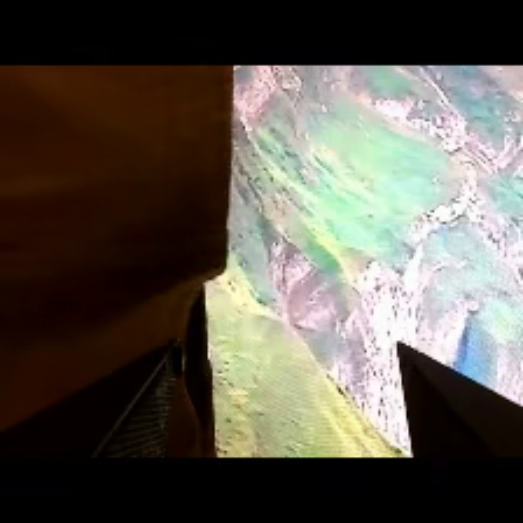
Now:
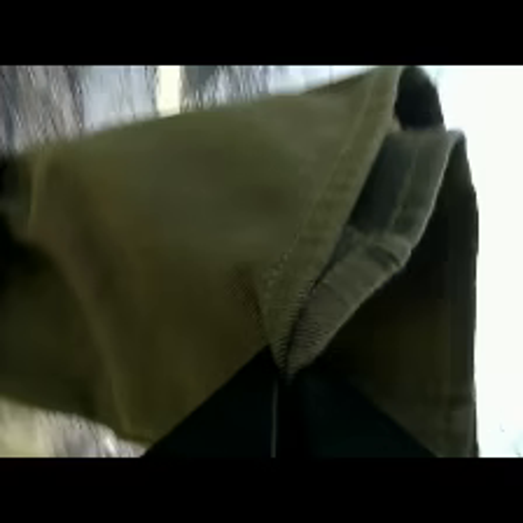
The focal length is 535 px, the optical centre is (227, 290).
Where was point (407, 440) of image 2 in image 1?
on the gripper
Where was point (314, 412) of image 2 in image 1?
on the gripper
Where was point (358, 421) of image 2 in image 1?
on the gripper
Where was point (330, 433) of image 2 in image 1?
on the gripper
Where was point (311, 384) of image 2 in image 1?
on the gripper
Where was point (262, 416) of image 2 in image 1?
on the gripper
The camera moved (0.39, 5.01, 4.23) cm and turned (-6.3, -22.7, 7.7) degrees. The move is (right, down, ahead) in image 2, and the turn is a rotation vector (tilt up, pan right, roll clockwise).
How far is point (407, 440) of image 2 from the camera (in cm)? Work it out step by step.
Same point in image 1: it moves with the camera, so can't triangulate
Depth ≈ 10.4 cm
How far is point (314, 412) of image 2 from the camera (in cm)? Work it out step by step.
Same point in image 1: it moves with the camera, so can't triangulate
Depth ≈ 12.1 cm
